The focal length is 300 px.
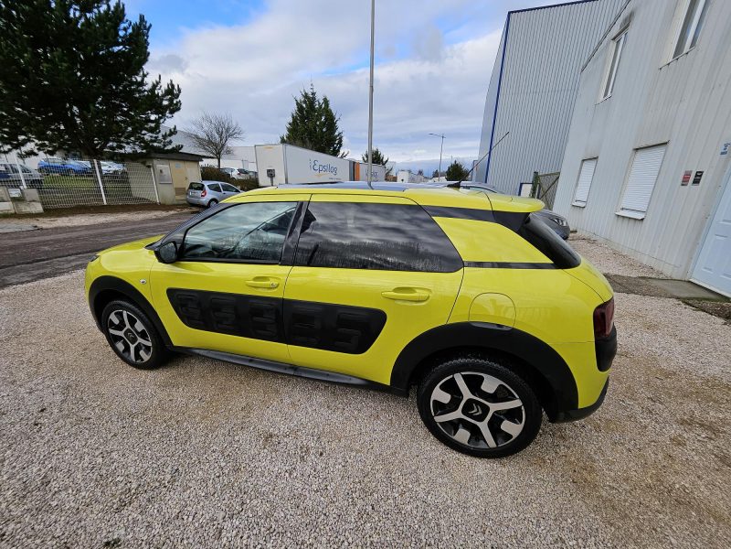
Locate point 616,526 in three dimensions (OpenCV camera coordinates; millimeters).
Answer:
(1321, 1326, 1602)

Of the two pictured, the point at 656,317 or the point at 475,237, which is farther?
the point at 656,317

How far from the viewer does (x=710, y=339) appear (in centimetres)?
344

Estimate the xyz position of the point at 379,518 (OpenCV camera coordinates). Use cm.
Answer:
(8, 131, 164)

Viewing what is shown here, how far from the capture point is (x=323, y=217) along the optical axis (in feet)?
7.03

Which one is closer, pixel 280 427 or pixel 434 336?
pixel 434 336

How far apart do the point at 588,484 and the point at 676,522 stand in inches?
14.9

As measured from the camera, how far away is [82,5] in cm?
1295

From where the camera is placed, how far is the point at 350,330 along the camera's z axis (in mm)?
1999

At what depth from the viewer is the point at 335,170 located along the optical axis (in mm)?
26266

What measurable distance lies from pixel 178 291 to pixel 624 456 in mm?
3376

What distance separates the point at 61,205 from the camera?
14141mm

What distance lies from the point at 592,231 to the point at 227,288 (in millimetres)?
10454

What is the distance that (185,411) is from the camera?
2.35 metres

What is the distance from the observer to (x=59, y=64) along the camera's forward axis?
1216cm

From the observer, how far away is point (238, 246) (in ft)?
7.64

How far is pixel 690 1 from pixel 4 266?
1433 centimetres

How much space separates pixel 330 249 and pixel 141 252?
5.75 feet

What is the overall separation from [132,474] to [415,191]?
2.51m

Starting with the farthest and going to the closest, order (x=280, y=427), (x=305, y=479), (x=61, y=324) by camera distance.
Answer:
(x=61, y=324) > (x=280, y=427) > (x=305, y=479)

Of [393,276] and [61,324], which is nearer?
[393,276]

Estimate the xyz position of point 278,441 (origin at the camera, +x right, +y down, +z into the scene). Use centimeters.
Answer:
(-60, 115, 210)

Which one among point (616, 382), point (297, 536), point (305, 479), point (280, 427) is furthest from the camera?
point (616, 382)
